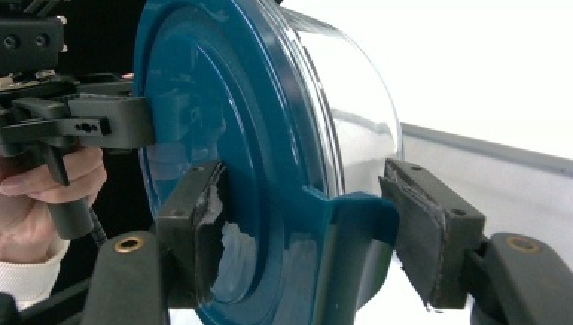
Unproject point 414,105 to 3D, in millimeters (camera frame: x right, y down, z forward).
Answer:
(169, -76, 432)

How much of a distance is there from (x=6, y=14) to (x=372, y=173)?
0.23 meters

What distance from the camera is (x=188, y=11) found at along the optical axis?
0.343 feet

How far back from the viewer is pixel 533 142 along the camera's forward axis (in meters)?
0.32

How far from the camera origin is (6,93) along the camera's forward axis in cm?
17.7

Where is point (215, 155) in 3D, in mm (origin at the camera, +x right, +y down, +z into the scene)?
(-24, -2, 108)

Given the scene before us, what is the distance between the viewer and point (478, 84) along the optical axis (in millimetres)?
394

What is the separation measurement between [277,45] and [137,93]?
12.5 cm

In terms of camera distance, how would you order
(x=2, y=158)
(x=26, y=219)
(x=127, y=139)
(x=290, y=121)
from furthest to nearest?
(x=26, y=219) > (x=2, y=158) > (x=127, y=139) > (x=290, y=121)

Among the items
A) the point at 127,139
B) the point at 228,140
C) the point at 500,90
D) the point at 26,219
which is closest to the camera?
the point at 228,140

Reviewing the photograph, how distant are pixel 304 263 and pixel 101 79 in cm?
24.0

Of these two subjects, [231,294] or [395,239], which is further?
[231,294]

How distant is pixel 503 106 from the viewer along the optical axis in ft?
1.19

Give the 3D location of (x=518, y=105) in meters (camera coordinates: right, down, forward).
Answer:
(0.250, -0.062, 0.355)

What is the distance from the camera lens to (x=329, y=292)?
0.07 meters

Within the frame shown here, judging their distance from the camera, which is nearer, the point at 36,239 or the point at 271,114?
the point at 271,114

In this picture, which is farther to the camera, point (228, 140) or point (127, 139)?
point (127, 139)

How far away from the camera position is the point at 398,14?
1.681 feet

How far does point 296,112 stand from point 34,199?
25.6 centimetres

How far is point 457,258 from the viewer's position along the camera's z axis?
0.232 feet

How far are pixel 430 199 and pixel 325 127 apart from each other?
30 mm

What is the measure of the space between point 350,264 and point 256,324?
0.05 m

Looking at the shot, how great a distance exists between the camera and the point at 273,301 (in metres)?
0.09
